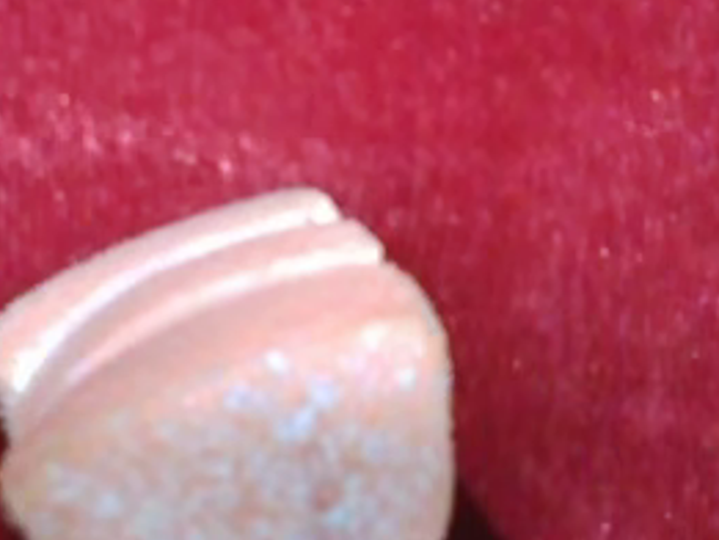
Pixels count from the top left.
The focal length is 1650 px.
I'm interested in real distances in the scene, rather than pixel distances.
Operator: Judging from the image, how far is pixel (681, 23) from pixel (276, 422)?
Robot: Somewhere around 2.0 inches.
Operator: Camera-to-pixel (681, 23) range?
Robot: Estimated at 5.1 inches.
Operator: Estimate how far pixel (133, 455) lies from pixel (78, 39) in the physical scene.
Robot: About 1.3 inches.
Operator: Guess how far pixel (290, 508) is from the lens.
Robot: Pixel (290, 508) sits about 3.9 inches away.
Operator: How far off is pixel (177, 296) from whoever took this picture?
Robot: I'd say 4.3 inches.
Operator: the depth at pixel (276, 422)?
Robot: The depth is 3.9 inches.
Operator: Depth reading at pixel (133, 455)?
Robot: Its depth is about 3.9 inches.
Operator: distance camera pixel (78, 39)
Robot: Roughly 4.6 inches from the viewpoint.
